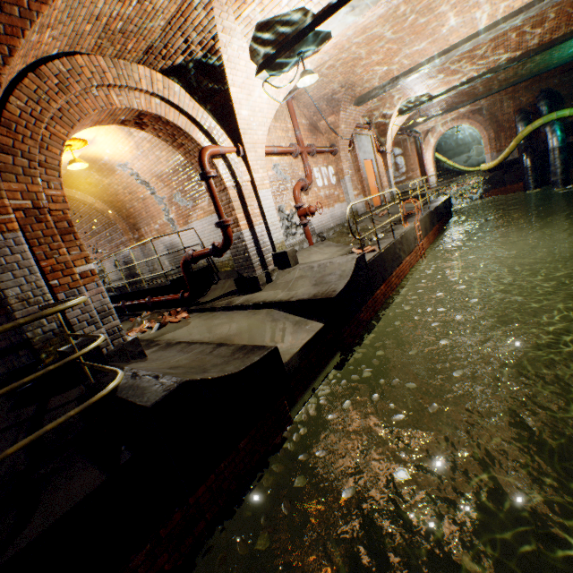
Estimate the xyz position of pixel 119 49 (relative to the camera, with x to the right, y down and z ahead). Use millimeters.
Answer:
(-2705, -3836, 4641)

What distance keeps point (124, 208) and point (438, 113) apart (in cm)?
1709

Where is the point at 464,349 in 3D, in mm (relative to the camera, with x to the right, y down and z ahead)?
(6305, 2239, 10164)

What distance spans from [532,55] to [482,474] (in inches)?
549

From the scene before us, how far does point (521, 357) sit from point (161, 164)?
12589 millimetres

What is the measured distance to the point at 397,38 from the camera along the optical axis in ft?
23.2

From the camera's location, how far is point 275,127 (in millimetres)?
7996

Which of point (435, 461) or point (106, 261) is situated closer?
point (435, 461)

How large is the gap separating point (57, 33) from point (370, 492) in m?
9.06

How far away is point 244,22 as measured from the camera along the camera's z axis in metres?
4.71

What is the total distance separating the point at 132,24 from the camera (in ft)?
13.9

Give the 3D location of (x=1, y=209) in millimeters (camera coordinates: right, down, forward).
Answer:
(-3375, -906, 3391)

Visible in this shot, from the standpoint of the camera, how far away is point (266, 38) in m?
5.11

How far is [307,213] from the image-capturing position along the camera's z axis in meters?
8.12

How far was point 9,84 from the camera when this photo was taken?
3674mm

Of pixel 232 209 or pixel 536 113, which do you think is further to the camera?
pixel 536 113

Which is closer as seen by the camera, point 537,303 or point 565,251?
point 537,303

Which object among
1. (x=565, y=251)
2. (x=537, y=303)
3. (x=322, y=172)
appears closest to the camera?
(x=322, y=172)

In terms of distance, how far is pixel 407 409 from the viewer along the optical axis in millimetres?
7551

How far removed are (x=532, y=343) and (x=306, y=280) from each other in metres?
9.29

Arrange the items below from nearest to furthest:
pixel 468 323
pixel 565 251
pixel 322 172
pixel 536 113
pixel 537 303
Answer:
pixel 322 172 < pixel 468 323 < pixel 537 303 < pixel 565 251 < pixel 536 113

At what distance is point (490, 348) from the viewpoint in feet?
33.3

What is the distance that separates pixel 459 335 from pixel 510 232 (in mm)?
12121
